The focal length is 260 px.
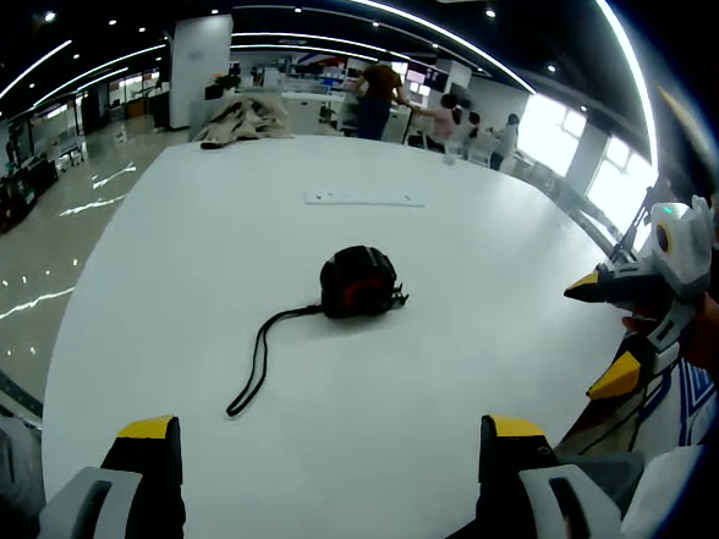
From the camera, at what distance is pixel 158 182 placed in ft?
1.636

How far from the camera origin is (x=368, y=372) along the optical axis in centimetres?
27.2

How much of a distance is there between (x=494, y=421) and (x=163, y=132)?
5.785 m

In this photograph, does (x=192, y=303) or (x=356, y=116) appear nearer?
(x=192, y=303)

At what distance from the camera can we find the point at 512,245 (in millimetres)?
618

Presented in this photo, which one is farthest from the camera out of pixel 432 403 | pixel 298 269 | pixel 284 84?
pixel 284 84

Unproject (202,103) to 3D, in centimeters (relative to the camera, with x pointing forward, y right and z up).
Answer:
(83.6, -68.1, 77.7)

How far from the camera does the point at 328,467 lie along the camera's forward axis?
0.186 meters

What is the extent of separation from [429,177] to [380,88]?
2.336 metres

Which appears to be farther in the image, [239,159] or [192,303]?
[239,159]

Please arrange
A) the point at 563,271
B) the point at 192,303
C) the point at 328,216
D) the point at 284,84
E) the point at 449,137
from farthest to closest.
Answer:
the point at 284,84 → the point at 449,137 → the point at 563,271 → the point at 328,216 → the point at 192,303

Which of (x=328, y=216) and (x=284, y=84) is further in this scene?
(x=284, y=84)

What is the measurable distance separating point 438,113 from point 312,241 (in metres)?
3.068

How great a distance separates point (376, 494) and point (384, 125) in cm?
328.3

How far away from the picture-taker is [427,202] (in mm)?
654

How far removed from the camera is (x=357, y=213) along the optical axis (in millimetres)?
520

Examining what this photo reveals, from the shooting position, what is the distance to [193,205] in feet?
1.443

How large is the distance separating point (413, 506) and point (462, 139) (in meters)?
3.598

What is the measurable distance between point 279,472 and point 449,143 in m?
3.332

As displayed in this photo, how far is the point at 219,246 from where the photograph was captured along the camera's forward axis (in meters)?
0.368

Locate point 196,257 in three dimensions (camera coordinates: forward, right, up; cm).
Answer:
(34.1, -24.7, 2.4)

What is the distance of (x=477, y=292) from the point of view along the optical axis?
420 millimetres

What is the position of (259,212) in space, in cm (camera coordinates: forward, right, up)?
(46.0, -18.6, 11.2)
